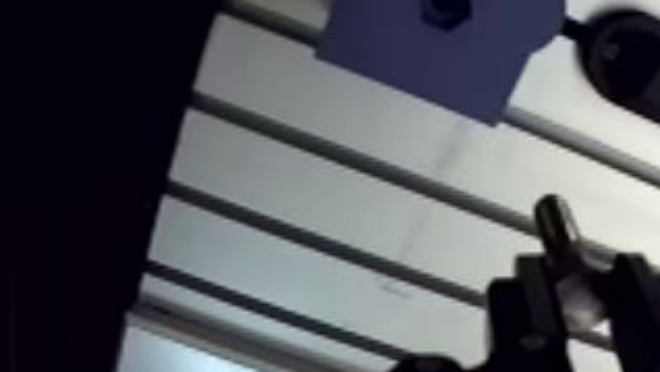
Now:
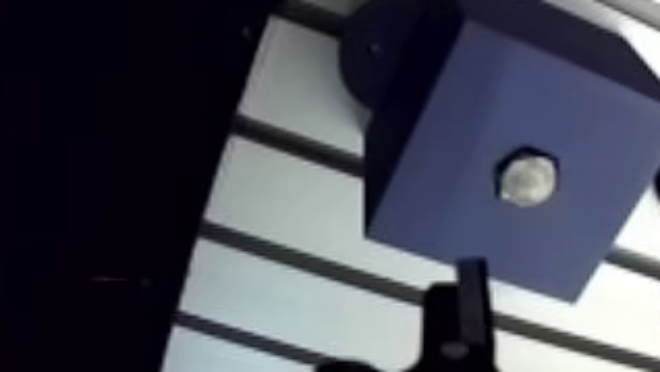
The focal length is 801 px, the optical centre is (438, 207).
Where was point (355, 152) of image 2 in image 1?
[318, 27]
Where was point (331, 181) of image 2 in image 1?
[297, 53]
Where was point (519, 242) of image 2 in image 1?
[432, 66]
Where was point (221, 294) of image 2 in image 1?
[206, 161]
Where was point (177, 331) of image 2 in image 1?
[166, 203]
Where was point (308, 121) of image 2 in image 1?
[281, 0]
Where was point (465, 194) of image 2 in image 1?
[393, 18]
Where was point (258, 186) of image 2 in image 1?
[240, 58]
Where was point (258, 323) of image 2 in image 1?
[237, 192]
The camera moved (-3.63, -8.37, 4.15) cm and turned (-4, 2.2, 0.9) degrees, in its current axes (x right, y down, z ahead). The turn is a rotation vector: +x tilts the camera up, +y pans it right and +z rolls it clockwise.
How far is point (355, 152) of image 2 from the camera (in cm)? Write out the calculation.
Same point in image 1: (318, 27)
Lens distortion: small
Without the rotation = (318, 27) rotated by (4, -2.2, -0.9) degrees = (280, -32)
Shift in y = -32 − 152 = -184 px
Pixels from centre = -32 − 207 = -239 px
Depth = (focal length × move down − pixels from centre × move ahead) / shift = (801 × (-8.37) − (-239) × 4.15) / (-184) = (-6704.37 − (-991.85)) / (-184) = -5712.52 / (-184) = 31.0 cm
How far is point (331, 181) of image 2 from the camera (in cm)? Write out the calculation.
Same point in image 1: (297, 53)
Lens distortion: small
Without the rotation = (297, 53) rotated by (4, -2.2, -0.9) degrees = (260, -5)
Shift in y = -5 − 181 = -186 px
Pixels from centre = -5 − 207 = -212 px
Depth = (focal length × move down − pixels from centre × move ahead) / shift = (801 × (-8.37) − (-212) × 4.15) / (-186) = (-6704.37 − (-879.8)) / (-186) = -5824.57 / (-186) = 31.3 cm
